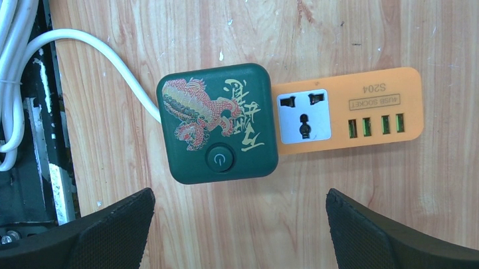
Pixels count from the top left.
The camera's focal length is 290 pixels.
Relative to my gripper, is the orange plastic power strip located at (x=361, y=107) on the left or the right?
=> right
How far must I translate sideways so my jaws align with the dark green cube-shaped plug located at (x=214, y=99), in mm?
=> 11 left
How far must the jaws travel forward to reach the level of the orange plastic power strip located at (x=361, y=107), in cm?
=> 6.7
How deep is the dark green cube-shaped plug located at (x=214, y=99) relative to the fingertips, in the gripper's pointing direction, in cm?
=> 2.8
